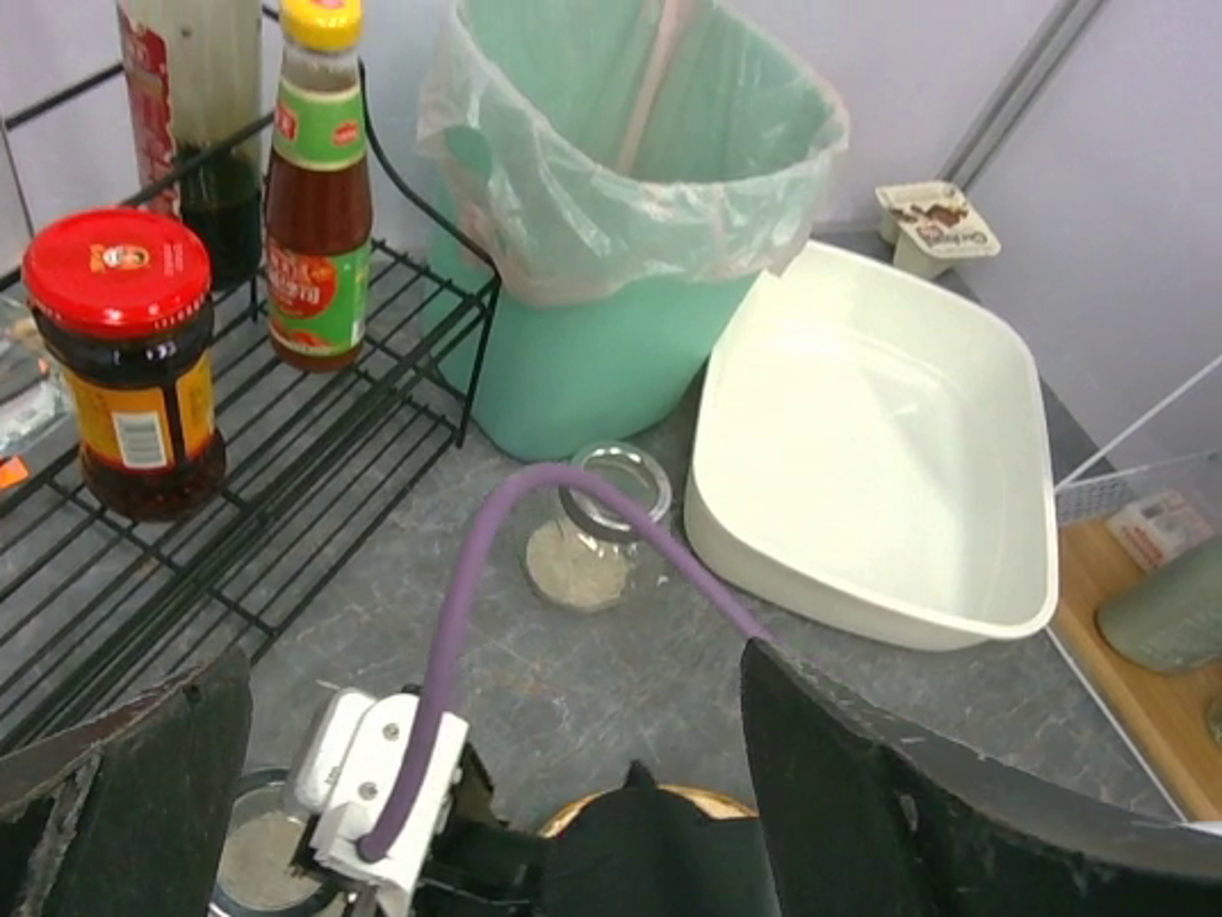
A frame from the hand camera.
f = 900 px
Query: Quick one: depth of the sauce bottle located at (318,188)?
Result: 40.7 cm
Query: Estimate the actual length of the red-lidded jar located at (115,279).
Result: 13.8 cm
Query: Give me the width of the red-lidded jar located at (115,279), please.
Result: 5.7 cm
